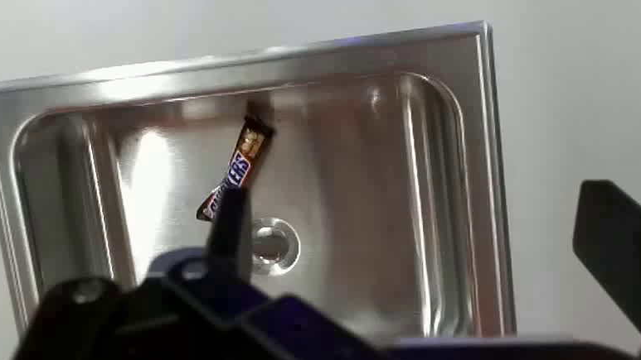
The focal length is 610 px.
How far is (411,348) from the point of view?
0.100 metres

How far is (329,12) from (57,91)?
26.0cm

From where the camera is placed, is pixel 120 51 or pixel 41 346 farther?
pixel 120 51

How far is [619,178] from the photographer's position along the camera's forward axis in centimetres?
57.8

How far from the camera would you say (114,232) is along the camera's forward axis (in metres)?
0.687

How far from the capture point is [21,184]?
570mm

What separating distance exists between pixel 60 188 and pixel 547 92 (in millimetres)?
495

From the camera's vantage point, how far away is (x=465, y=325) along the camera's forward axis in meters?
0.617

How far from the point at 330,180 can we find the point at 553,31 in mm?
267

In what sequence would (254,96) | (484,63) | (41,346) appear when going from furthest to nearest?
1. (254,96)
2. (484,63)
3. (41,346)

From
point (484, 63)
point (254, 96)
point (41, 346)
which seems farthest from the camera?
point (254, 96)

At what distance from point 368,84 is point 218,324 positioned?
551 millimetres

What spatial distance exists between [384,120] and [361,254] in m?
0.151

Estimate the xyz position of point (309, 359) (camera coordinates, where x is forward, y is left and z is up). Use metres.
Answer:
(0.087, 0.002, -0.025)

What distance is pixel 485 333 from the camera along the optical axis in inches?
21.98

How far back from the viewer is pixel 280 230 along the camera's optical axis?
26.81 inches

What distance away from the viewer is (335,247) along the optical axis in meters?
0.678

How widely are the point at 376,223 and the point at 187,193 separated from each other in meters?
0.213

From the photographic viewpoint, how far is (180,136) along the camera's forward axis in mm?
667

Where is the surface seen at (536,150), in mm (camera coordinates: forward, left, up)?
(580, -203, 29)

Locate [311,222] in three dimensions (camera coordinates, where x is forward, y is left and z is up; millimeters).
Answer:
(675, 11, -46)

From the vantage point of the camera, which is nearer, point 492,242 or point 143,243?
point 492,242

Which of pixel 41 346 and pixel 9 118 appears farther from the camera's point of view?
pixel 9 118
